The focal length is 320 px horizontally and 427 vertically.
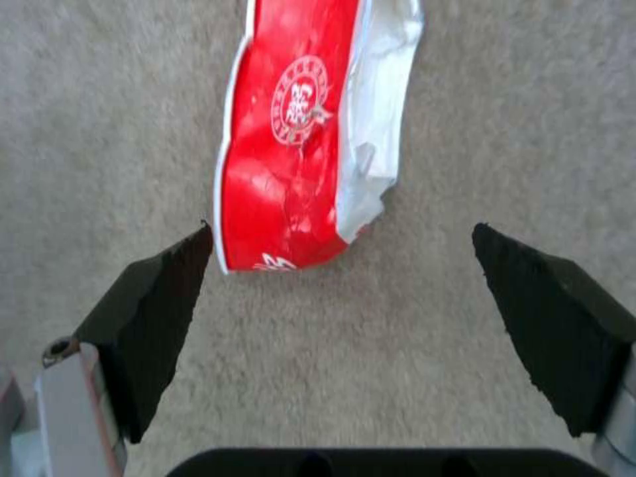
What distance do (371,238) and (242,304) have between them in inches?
3.28

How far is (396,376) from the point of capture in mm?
173

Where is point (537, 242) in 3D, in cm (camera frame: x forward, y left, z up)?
(16.0, -11.2, -0.2)

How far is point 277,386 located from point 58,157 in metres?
0.20

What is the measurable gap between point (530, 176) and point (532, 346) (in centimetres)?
9.6

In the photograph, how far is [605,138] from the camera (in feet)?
0.51

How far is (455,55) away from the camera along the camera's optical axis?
0.560 ft

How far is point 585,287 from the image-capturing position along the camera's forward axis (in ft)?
0.26

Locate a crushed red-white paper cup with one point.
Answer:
[291,152]

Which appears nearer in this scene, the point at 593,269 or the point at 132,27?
the point at 593,269

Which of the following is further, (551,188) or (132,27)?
(132,27)

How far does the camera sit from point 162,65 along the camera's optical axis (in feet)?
0.69

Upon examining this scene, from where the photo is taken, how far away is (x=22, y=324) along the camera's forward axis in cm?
23.3

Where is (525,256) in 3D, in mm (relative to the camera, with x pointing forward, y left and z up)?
(95, -62, -4)

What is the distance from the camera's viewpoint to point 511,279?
0.330 feet

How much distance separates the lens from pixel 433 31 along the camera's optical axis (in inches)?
6.83

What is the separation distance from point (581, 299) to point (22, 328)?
1.060ft

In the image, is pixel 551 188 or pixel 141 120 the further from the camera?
pixel 141 120
